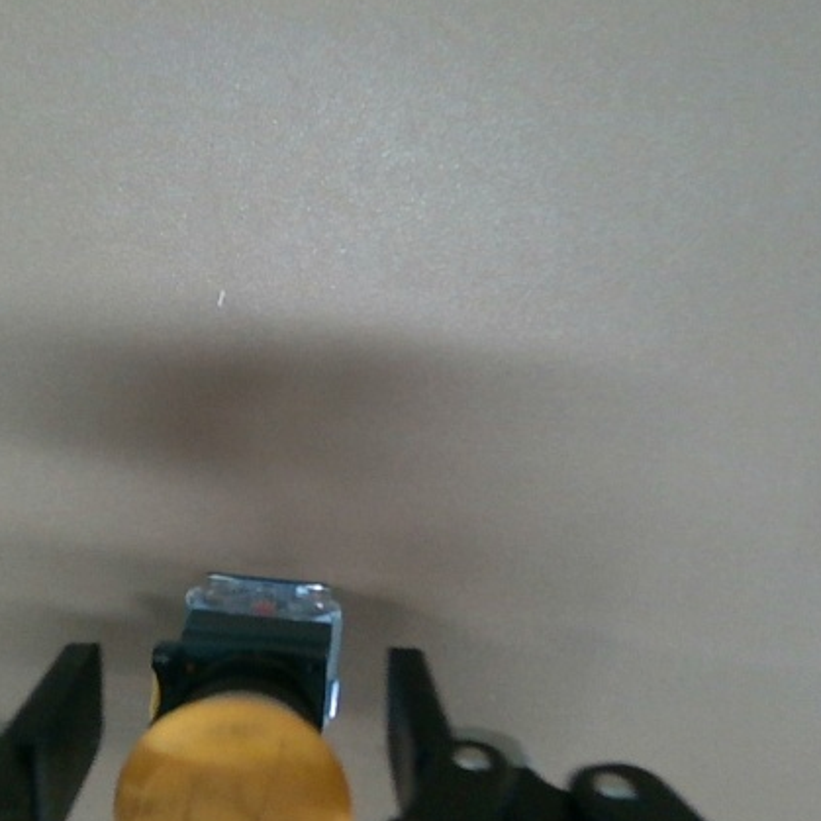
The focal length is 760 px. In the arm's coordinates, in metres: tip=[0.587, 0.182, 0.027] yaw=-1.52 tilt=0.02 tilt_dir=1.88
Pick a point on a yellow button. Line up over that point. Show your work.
Yellow button: pixel (230, 790)
Where the gripper would land: (248, 686)
Offset right in the picture ≈ 0.001 m
Offset up in the picture ≈ 0.003 m
Picture right, in the arm's axes = (cos(yaw), sin(yaw)) = (cos(-1.52), sin(-1.52)) = (0.051, -0.999)
Picture up, in the arm's axes = (-sin(yaw), cos(yaw)) = (0.999, 0.051)
Move = offset right · picture right + offset up · picture up = 0.001 · (0.051, -0.999) + 0.003 · (0.999, 0.051) = (0.003, -0.001) m
New position = tip + move = (0.587, 0.182) + (0.003, -0.001) = (0.590, 0.181) m
Length of the move = √(0.003² + (-0.001)²) = 0.003 m
Lined up already (within 0.02 m)? 0.003 < 0.02, so yes
